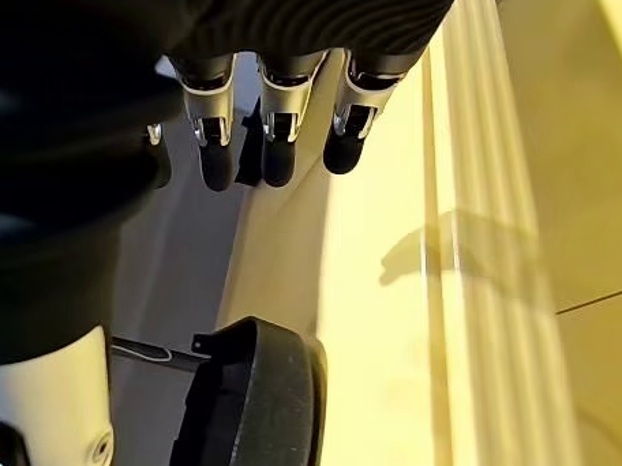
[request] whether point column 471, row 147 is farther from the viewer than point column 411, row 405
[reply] yes
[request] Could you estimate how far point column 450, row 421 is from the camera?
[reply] Roughly 14.4 centimeters from the viewpoint.
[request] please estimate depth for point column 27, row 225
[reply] 4.7 centimeters.
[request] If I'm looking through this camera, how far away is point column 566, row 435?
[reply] Its depth is about 15.2 centimeters.
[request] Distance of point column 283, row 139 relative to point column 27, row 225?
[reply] Close to 12.2 centimeters.
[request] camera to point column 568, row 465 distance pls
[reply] Roughly 14.7 centimeters.
